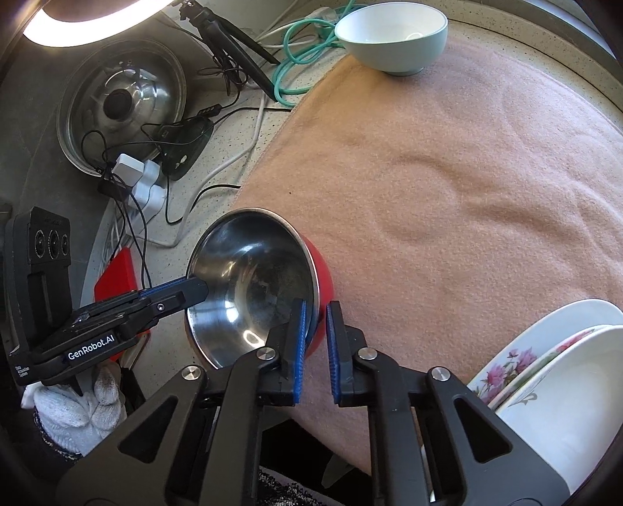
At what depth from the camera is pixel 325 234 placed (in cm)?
18.3

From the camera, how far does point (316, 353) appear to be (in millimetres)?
164

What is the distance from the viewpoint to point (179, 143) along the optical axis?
363 millimetres

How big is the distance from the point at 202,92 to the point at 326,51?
0.950ft

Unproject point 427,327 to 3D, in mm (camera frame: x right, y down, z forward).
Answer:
(74, 53, 136)

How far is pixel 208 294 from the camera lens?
0.542 ft

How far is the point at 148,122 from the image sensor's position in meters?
0.356

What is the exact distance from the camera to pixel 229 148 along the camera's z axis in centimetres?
31.5

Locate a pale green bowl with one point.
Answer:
(393, 34)

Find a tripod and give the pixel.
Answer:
[233, 43]

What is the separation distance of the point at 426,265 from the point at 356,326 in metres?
0.063

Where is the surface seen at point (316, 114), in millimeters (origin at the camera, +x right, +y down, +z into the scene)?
(4, -130, 212)

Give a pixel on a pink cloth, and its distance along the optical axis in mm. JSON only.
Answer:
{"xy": [448, 186], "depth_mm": 150}

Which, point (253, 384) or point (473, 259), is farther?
point (473, 259)

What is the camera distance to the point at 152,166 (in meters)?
0.340

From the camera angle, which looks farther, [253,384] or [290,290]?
[290,290]

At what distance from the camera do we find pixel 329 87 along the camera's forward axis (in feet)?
0.690

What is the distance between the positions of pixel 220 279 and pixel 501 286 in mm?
202

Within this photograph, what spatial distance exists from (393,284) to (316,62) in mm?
346
